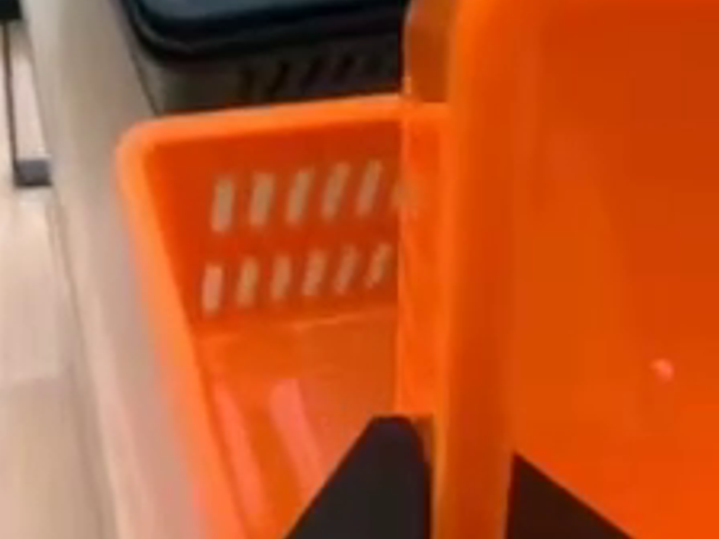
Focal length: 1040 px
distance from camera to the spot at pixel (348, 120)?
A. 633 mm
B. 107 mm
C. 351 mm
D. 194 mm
D
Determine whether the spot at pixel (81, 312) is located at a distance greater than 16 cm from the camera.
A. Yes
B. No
A
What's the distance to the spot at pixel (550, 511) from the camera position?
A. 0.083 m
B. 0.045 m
A
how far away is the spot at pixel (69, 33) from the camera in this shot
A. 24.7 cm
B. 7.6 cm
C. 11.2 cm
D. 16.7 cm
A
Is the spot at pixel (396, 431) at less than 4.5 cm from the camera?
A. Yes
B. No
B
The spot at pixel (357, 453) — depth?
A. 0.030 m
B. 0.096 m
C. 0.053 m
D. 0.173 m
B
